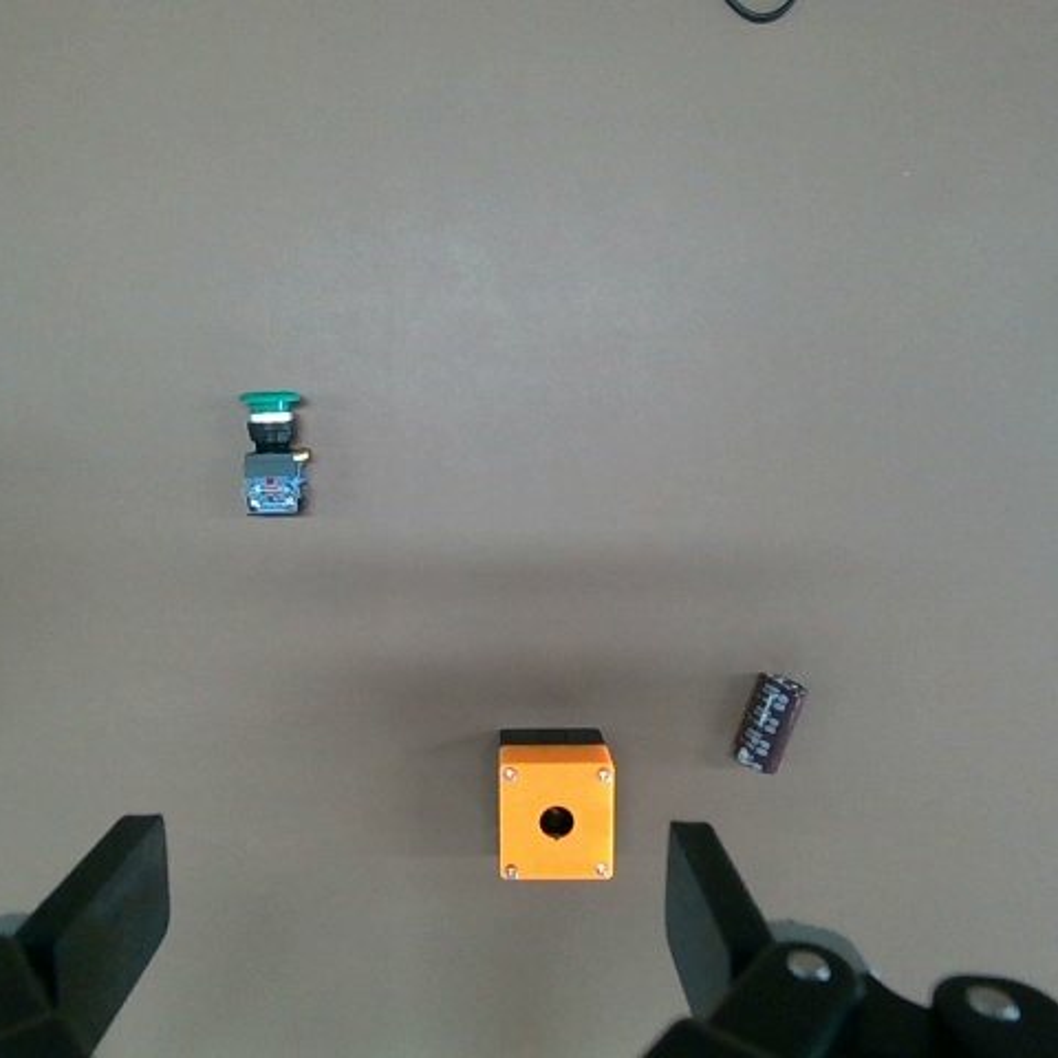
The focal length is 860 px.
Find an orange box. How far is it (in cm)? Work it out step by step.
Location: (556, 776)
Edge pixels: (555, 730), (555, 878)
Apparent size = 878 - 730 = 148 px
True size ≈ 9.4 cm
Depth = focal length * true size / apparent size = 860 * 9.4 / 148 = 54.6 cm
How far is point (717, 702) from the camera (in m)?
0.590
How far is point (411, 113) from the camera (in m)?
0.538
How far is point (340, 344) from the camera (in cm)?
55.9
